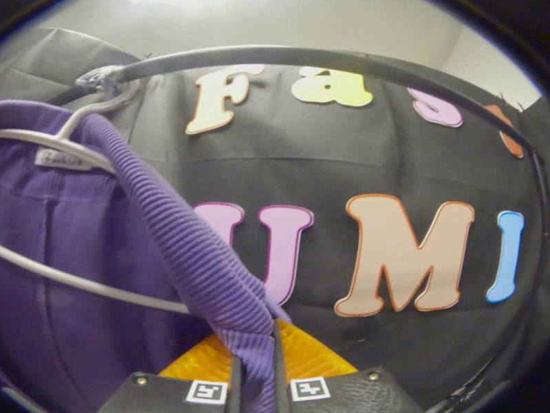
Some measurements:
Operator: Report the depth value at pixel (207,282).
Robot: 0.098 m
Operator: How far does pixel (340,289) sit from pixel (207,282)?
Robot: 0.428 m
Operator: I'd like the distance from the camera to pixel (396,119).
Robot: 0.525 m
Operator: Distance of pixel (261,352) from the lens?
Robot: 0.089 m
Operator: Which is farther away in this picture, pixel (239,308) or pixel (391,195)?
Robot: Pixel (391,195)
Operator: Depth order question: does pixel (340,289) come after pixel (372,127) going away from the camera?
Robot: No
Operator: What's the as-the-crow-flies distance from pixel (396,119) to pixel (372,127)?
Robot: 0.100 m
